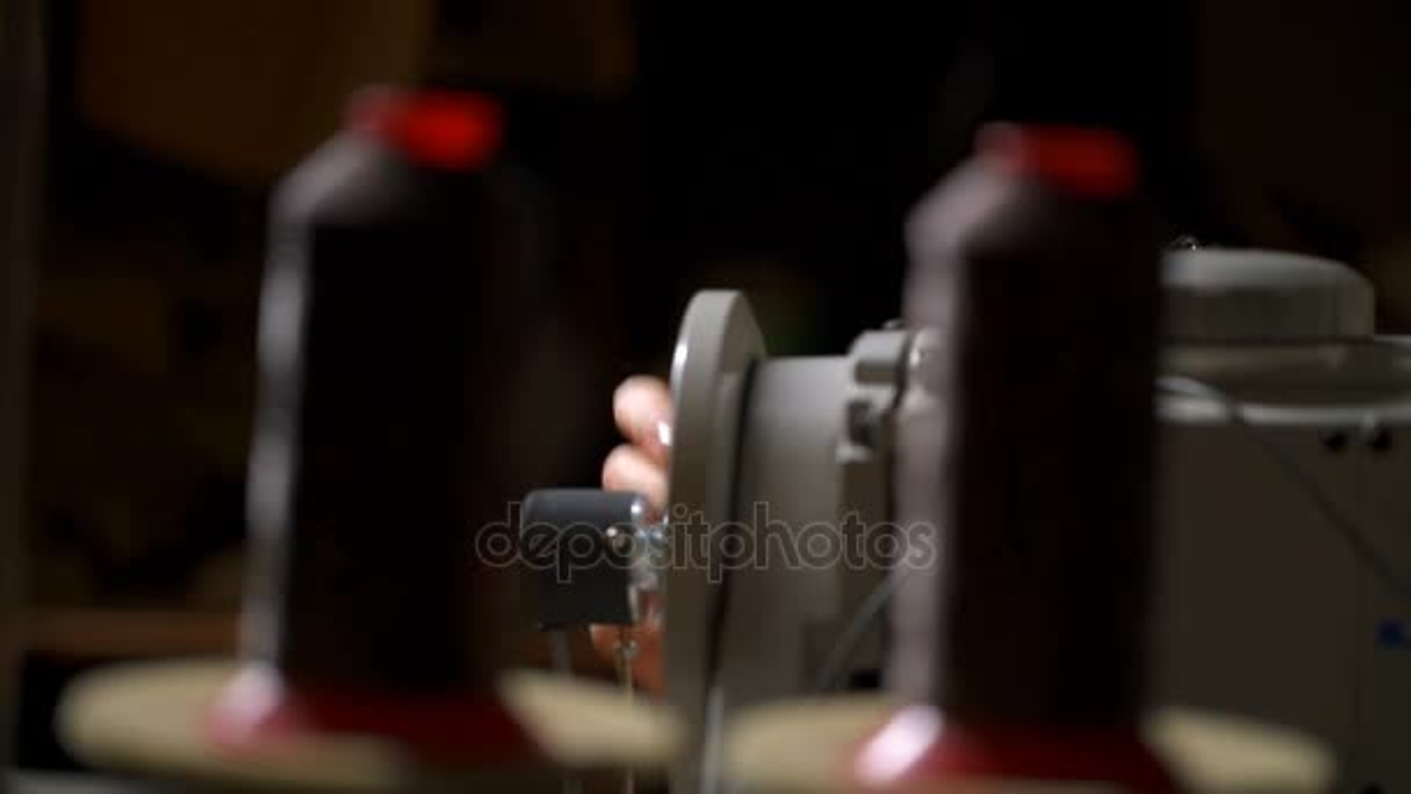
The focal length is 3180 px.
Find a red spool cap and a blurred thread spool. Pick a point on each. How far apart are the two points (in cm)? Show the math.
Red spool cap: at (365, 716), depth: about 79.6 cm
Blurred thread spool: at (388, 435), depth: about 79.7 cm
Difference across the image: about 7.1 cm
Depth difference = 79.7 - 79.6 = 0.1 cm
Straight-line distance = sqrt(difference across the image^2 + depth difference^2) = sqrt(7.1^2 + 0.1^2) = 7.1 cm
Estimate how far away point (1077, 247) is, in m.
0.796
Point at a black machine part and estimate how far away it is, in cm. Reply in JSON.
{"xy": [583, 556], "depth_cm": 119.1}
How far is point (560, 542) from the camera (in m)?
1.188
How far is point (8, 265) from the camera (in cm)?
88.4
